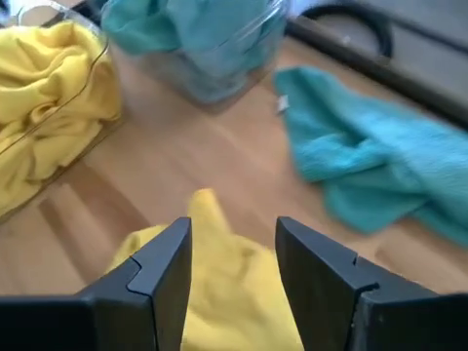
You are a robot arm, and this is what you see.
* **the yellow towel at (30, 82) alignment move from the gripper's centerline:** 208mm to the left, then 30mm up
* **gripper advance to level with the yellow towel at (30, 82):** 265mm
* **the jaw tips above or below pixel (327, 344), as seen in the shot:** above
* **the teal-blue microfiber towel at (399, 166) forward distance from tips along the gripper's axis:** 188mm
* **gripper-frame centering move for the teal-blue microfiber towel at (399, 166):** 170mm to the right, then 41mm down
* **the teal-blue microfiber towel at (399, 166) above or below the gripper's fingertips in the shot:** above
